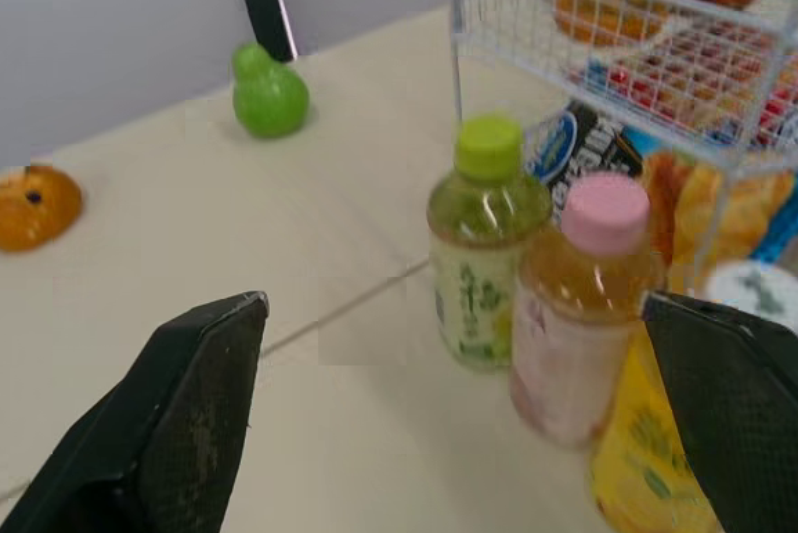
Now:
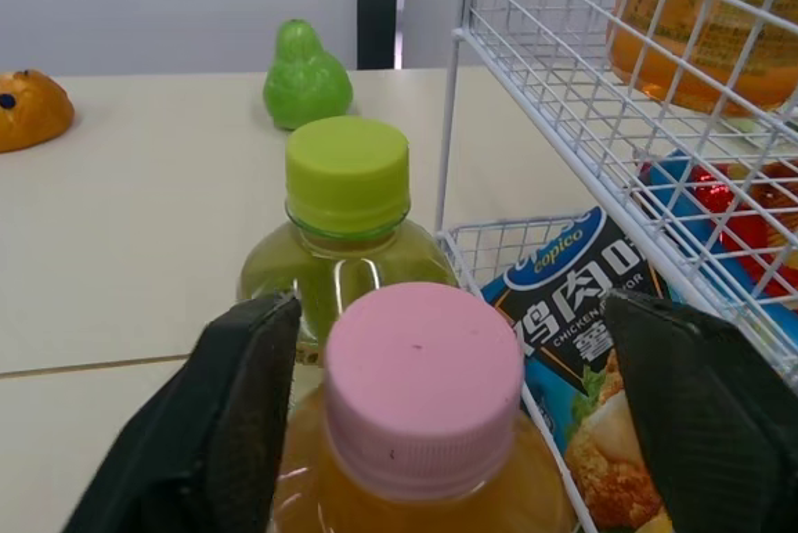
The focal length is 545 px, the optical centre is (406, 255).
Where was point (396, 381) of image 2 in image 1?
[610, 210]
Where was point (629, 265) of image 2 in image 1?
[607, 142]
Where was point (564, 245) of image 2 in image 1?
[558, 145]
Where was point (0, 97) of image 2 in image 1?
[29, 196]
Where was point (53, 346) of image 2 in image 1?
hidden
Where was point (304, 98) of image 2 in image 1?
[277, 106]
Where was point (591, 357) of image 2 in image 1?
hidden
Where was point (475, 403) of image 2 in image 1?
[639, 206]
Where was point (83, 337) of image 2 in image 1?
hidden
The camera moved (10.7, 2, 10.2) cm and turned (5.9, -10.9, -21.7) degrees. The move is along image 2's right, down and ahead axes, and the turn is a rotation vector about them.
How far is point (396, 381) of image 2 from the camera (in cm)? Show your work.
In image 1: (610, 210)
Lens distortion: small
Without the rotation = (610, 210) rotated by (-5.9, 10.9, 21.7) degrees = (729, 371)
Disparity in x = 729 - 396 = 333 px
Pixels from centre = 729 - 406 = 323 px
Depth = (focal length * move right - pixels from centre * move ahead) / disparity = (545 * 10.7 - 323 * 10.2) / 333 = (5831.5 - 3294.6) / 333 = 2536.9 / 333 = 7.6 cm
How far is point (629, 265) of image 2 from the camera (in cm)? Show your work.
In image 1: (607, 142)
Lens distortion: small
Without the rotation = (607, 142) rotated by (-5.9, 10.9, 21.7) degrees = (751, 300)
Disparity in x = 751 - 629 = 122 px
Pixels from centre = 751 - 406 = 345 px
Depth = (focal length * move right - pixels from centre * move ahead) / disparity = (545 * 10.7 - 345 * 10.2) / 122 = (5831.5 - 3519) / 122 = 2312.5 / 122 = 19.0 cm
